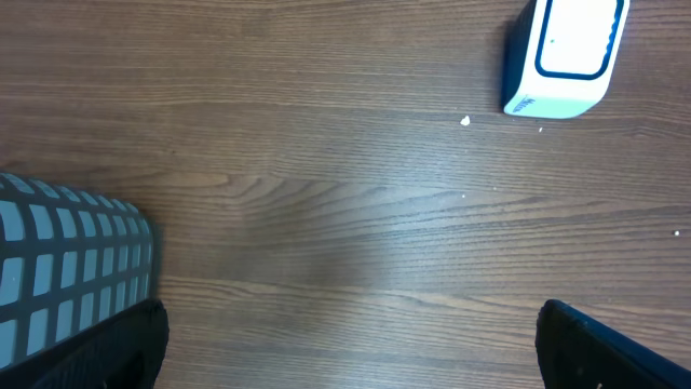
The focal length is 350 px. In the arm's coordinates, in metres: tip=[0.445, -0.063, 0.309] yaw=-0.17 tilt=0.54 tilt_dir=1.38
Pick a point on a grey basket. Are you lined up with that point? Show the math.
Grey basket: at (80, 257)
Going straight down, the gripper lands at: (343, 248)
Gap right in the image ≈ -0.195 m
Gap up in the image ≈ 0.001 m
Image right, in the arm's axes = (cos(yaw), sin(yaw)) = (cos(-0.17), sin(-0.17)) = (0.986, -0.169)
Image up, in the arm's axes = (-sin(yaw), cos(yaw)) = (0.169, 0.986)
Move = gap right × image right + gap up × image up = -0.195 × (0.986, -0.169) + 0.001 × (0.169, 0.986) = (-0.192, 0.034) m
Goal = tip + move = (0.445, -0.063) + (-0.192, 0.034) = (0.253, -0.029) m
Length of the move = √((-0.192)² + 0.034²) = 0.195 m
Lined up (within 0.02 m)? 0.195 ≥ 0.02, so no
